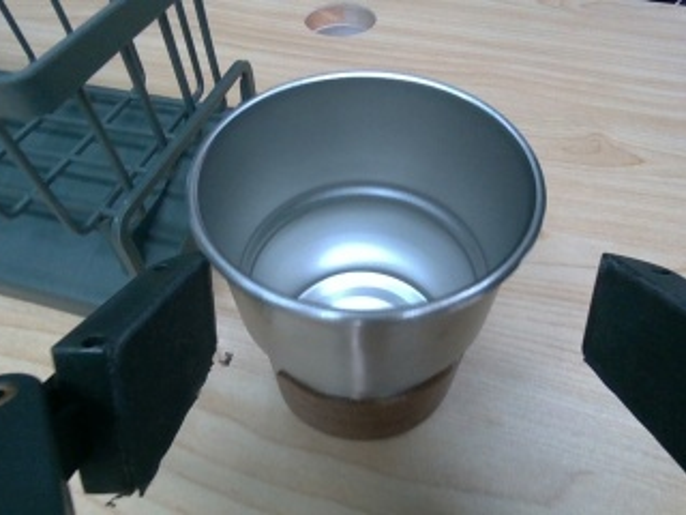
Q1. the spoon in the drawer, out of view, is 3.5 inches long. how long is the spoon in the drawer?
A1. the spoon in the drawer is 3.5 inches long.

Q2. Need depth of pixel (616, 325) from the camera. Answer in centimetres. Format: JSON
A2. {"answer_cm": 8.0}

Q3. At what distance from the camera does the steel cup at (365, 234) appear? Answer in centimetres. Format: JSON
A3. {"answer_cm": 14.6}

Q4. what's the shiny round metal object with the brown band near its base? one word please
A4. cup

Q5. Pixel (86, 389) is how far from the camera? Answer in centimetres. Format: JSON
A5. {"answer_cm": 6.1}

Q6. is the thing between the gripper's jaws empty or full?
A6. it's empty.

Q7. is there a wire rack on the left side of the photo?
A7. yes, there is

